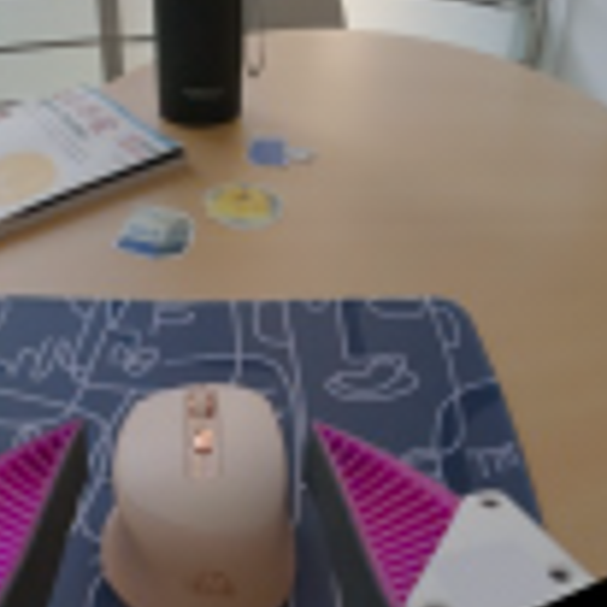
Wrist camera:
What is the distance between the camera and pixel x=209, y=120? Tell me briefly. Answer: Maybe 44.3 cm.
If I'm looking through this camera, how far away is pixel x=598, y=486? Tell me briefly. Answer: Depth: 22.6 cm.
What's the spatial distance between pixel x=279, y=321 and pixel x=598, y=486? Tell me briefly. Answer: Close to 20.6 cm.
